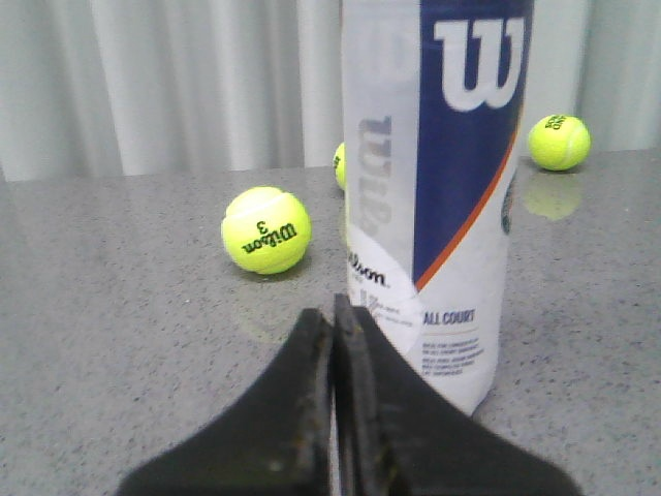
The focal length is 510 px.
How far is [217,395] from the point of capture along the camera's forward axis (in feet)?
0.906

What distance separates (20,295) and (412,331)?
312 millimetres

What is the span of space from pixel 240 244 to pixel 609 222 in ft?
1.098

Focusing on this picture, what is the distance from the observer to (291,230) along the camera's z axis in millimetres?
370

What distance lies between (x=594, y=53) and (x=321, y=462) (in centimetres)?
73.7

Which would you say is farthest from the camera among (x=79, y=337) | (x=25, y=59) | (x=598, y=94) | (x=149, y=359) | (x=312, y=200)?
(x=598, y=94)

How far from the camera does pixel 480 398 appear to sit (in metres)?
0.246

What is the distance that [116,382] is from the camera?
289mm

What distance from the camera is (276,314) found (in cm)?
34.5

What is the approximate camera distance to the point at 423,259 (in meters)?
0.205

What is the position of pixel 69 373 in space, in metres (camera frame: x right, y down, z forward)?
(-0.152, 0.086, 0.298)

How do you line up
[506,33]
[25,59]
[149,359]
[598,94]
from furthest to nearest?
[598,94] → [25,59] → [149,359] → [506,33]

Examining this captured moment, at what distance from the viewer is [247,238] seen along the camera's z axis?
364 millimetres

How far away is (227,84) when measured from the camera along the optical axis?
0.606 m

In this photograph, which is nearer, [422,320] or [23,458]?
[422,320]

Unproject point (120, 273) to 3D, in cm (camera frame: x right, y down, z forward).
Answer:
(-16.9, 3.9, 40.8)

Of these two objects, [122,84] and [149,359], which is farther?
[122,84]

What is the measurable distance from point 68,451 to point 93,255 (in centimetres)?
22.4

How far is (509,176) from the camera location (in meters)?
0.201

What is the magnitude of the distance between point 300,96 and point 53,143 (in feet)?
1.014

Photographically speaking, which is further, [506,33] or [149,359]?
[149,359]

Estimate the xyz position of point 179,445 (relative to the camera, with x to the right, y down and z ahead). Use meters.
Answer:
(-0.019, 0.028, 0.064)

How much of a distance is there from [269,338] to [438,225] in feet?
0.537
